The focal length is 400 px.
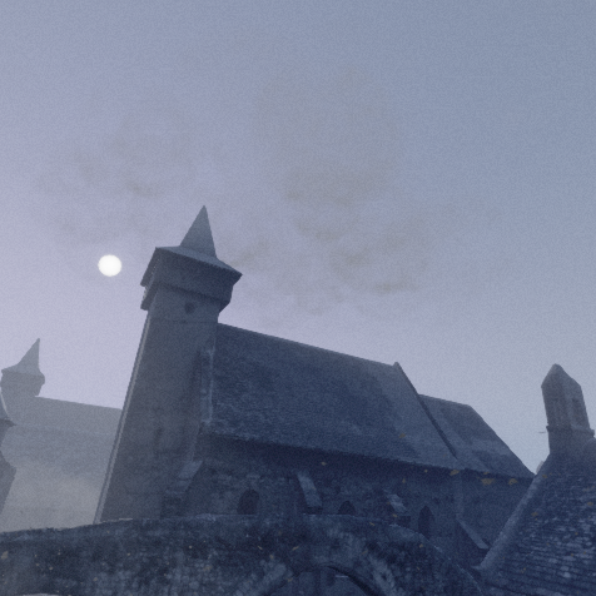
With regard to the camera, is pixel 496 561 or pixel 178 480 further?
pixel 496 561

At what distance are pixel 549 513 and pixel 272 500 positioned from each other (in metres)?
12.3

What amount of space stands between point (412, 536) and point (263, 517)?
4890 millimetres

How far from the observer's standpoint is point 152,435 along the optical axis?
16.2 m

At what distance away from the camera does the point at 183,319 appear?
1876cm

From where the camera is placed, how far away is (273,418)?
55.5ft

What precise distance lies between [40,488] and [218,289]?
24.4 metres

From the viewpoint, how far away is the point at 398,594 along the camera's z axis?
1146 centimetres

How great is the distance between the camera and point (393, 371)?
25.4 meters

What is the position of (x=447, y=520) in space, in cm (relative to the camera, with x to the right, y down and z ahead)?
(696, 1047, 1854)

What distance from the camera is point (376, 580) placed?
11.3 m

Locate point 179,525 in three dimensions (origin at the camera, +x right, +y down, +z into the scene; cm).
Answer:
(-305, 590, 1010)

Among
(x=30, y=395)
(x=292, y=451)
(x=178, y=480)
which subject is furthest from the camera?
(x=30, y=395)

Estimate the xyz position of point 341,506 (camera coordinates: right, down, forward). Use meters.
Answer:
(1.81, 8.90, 16.72)

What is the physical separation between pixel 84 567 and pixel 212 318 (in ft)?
38.6

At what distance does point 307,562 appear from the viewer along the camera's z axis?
35.5 feet

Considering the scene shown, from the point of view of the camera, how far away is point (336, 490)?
54.1ft

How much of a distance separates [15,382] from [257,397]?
41831 millimetres

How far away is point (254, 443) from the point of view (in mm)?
15630

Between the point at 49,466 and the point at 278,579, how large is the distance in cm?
3060

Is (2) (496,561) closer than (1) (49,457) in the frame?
Yes

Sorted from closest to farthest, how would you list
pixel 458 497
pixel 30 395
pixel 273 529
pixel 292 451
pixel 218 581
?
pixel 218 581, pixel 273 529, pixel 292 451, pixel 458 497, pixel 30 395

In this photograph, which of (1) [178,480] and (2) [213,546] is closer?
(2) [213,546]
